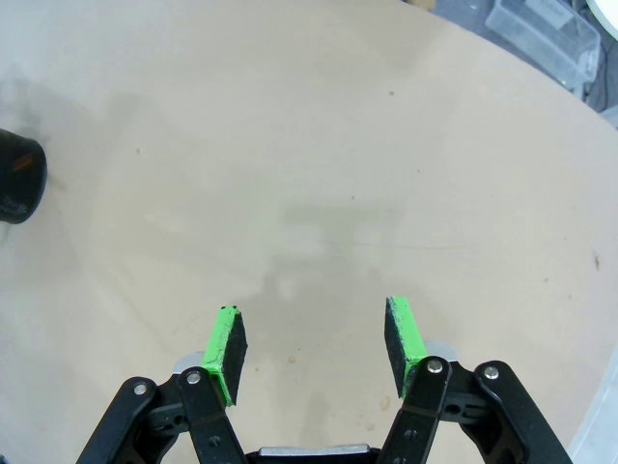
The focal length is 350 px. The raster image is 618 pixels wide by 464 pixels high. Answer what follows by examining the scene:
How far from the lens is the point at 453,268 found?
242 millimetres

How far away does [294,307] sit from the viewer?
0.241 meters

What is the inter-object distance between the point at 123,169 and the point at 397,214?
208mm

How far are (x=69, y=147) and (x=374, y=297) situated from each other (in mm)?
275

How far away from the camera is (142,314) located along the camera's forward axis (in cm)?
24.0

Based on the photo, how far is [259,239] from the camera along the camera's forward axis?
24.1 centimetres

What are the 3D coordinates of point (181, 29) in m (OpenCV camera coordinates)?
(-0.106, -0.173, 0.240)

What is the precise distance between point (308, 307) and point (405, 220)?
9.1 centimetres

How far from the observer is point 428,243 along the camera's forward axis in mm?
242

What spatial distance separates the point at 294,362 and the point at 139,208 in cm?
16.2

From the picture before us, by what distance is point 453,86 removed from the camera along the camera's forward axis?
0.242 m

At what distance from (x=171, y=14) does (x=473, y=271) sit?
0.324 metres

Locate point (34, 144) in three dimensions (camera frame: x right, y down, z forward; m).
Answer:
(-0.241, -0.082, 0.231)

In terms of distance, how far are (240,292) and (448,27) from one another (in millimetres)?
271

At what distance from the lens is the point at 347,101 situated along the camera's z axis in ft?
0.791

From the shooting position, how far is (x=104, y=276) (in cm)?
23.9

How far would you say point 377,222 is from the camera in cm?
24.1

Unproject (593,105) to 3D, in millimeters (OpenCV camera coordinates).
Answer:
(1204, -563, 1053)
